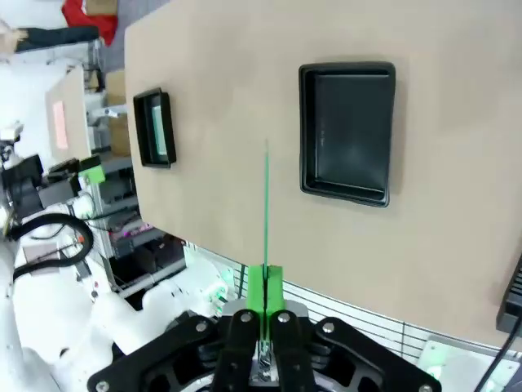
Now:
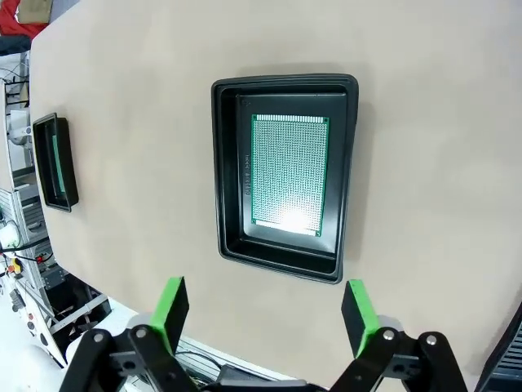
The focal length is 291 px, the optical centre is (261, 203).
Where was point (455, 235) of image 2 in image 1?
[469, 175]
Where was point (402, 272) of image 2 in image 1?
[432, 204]
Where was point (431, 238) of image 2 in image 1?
[452, 177]
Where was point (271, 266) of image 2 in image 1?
[339, 196]
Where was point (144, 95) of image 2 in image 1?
[242, 75]
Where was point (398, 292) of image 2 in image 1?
[430, 221]
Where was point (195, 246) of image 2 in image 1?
[279, 188]
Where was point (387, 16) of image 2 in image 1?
[414, 22]
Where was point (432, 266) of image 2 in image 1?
[454, 199]
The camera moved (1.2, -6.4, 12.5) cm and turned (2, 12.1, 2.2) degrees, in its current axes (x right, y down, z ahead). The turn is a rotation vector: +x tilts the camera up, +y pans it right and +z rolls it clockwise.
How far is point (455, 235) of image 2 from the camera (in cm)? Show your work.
In image 1: (469, 175)
Lens distortion: too large to triangulate
Depth: about 23.4 cm
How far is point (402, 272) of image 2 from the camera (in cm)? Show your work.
In image 1: (432, 204)
Lens distortion: too large to triangulate
Depth: about 26.7 cm
